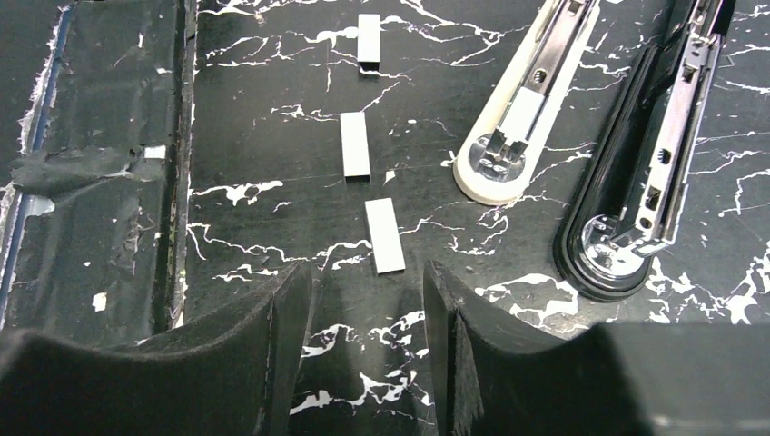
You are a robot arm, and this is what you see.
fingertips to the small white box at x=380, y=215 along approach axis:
0.034 m
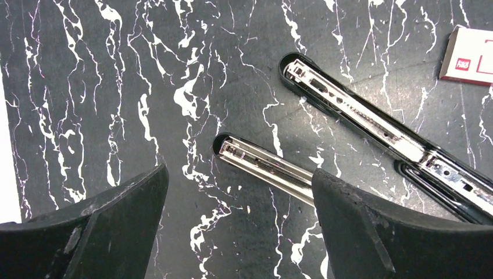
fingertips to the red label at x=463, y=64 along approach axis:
0.095 m
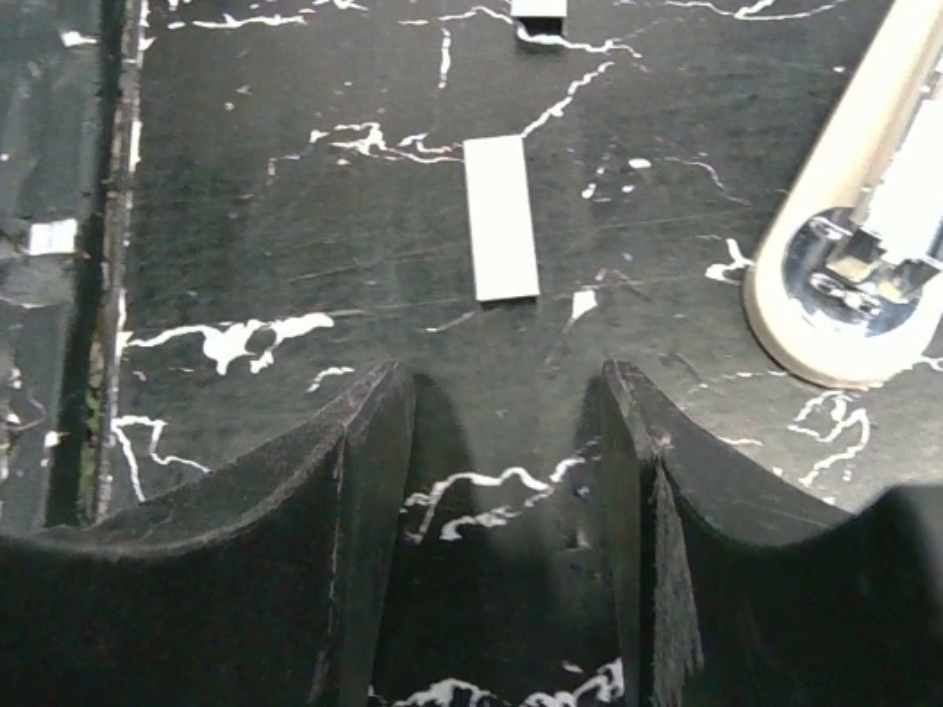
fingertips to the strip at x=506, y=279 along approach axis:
0.018 m
